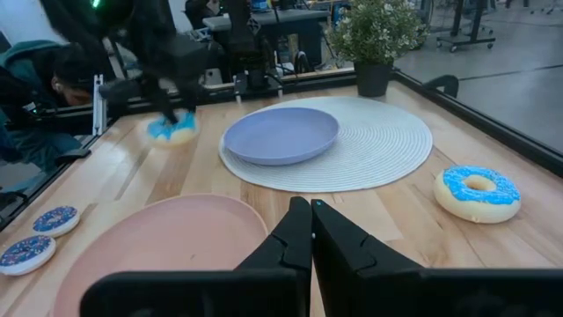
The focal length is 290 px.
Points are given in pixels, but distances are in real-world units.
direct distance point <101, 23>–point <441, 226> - 42.3cm
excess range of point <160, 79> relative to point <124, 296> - 35.8cm
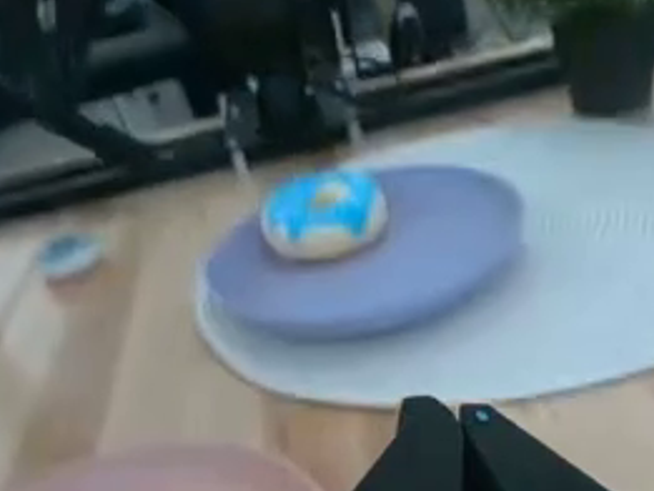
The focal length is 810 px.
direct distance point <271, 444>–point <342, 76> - 49.4cm
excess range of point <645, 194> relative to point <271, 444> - 13.2cm
